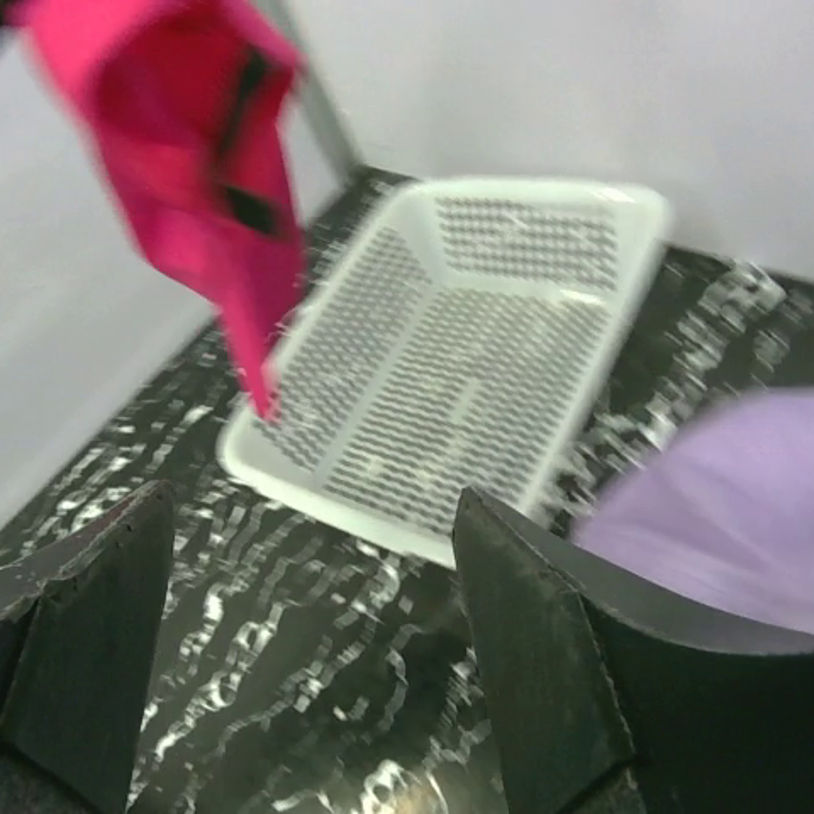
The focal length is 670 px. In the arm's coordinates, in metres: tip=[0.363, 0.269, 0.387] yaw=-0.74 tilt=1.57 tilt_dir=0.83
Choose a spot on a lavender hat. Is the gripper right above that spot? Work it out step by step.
Lavender hat: pixel (733, 501)
Spot straight below the gripper: (557, 796)
Gap right in the image ≈ 0.103 m
Gap up in the image ≈ 0.036 m
Image right, in the arm's axes = (cos(yaw), sin(yaw)) = (cos(-0.74), sin(-0.74)) = (0.738, -0.674)
Image up, in the arm's axes = (-sin(yaw), cos(yaw)) = (0.674, 0.738)
Move = gap right * image right + gap up * image up = 0.103 * (0.738, -0.674) + 0.036 * (0.674, 0.738) = (0.100, -0.043) m
Target = tip + move = (0.363, 0.269) + (0.100, -0.043) = (0.463, 0.226) m
Length of the move = sqrt(0.100^2 + (-0.043)^2) = 0.109 m
Lined up (within 0.02 m)? 0.109 >= 0.02, so no
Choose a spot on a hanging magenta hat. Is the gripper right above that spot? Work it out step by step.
Hanging magenta hat: pixel (199, 153)
Spot straight below the gripper: (557, 796)
Gap right in the image ≈ -0.036 m
Gap up in the image ≈ 0.149 m
Image right, in the arm's axes = (cos(yaw), sin(yaw)) = (cos(-0.74), sin(-0.74)) = (0.738, -0.674)
Image up, in the arm's axes = (-sin(yaw), cos(yaw)) = (0.674, 0.738)
Move = gap right * image right + gap up * image up = -0.036 * (0.738, -0.674) + 0.149 * (0.674, 0.738) = (0.074, 0.134) m
Target = tip + move = (0.363, 0.269) + (0.074, 0.134) = (0.437, 0.403) m
Length of the move = sqrt(0.074^2 + 0.134^2) = 0.153 m
Lined up (within 0.02 m)? 0.153 >= 0.02, so no
